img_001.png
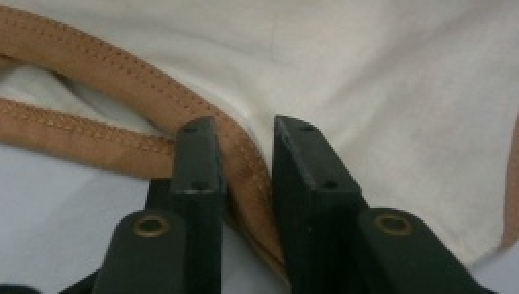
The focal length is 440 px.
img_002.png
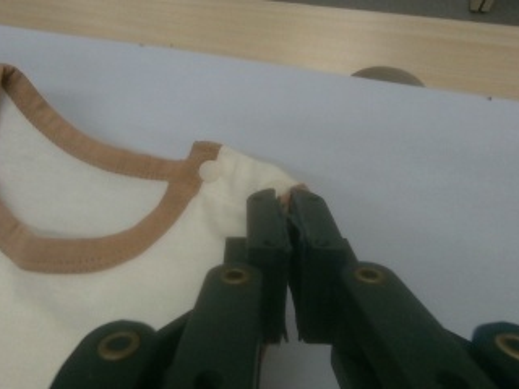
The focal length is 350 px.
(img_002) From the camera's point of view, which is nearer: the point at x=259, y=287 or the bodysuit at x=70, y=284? The point at x=259, y=287
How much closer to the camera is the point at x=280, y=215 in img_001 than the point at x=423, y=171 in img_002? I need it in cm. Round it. 7 cm
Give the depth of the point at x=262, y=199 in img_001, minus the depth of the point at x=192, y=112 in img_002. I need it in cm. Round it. -10 cm
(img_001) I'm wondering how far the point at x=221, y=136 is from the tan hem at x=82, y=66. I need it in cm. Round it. 3 cm
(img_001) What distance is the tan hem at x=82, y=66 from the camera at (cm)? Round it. 9 cm
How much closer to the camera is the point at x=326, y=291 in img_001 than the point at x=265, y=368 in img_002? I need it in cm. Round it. 4 cm
